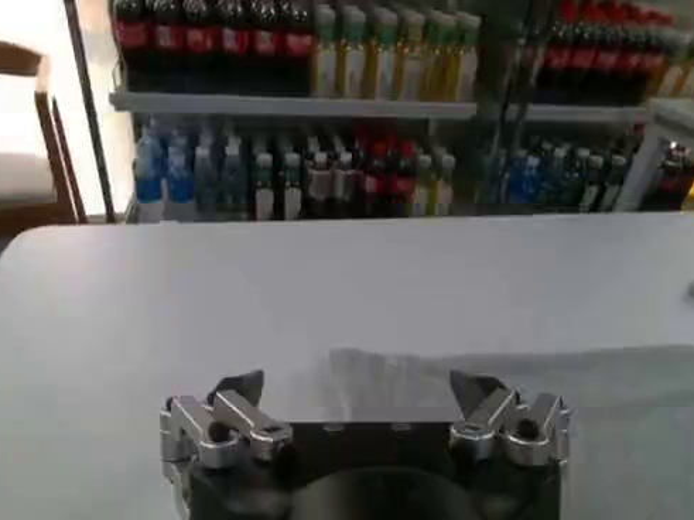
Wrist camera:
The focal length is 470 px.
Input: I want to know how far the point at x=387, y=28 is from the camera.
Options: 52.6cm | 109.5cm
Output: 109.5cm
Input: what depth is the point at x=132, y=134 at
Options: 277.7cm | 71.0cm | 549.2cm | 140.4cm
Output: 140.4cm
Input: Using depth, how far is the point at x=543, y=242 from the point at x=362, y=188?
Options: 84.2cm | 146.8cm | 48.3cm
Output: 84.2cm
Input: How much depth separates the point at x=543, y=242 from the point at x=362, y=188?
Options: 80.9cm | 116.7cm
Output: 80.9cm
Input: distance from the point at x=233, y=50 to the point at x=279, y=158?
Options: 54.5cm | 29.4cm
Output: 29.4cm
